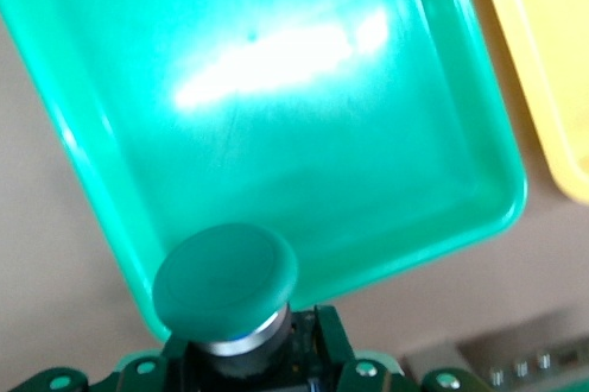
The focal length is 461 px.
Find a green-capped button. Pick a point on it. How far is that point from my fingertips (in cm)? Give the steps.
Where the fingertips would meet: at (264, 333), depth ≈ 16.4 cm
Green-capped button: at (227, 283), depth ≈ 12.6 cm
Ahead = object depth − fingertip depth = 12.6 − 16.4 = -3.8 cm
Right of the fingertips ≈ -0.8 cm
Down from the fingertips ≈ -2.8 cm
Total distance = √(ahead² + right² + down²) = √((-3.8)² + (-0.8)² + (-2.8)²) = 4.8 cm
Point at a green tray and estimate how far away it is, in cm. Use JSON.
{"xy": [268, 57], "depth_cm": 28.7}
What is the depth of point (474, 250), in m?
0.311
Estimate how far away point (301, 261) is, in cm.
30.7
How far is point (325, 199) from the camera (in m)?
0.301
